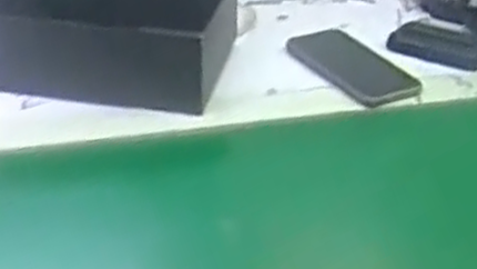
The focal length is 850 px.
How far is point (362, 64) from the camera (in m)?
0.92
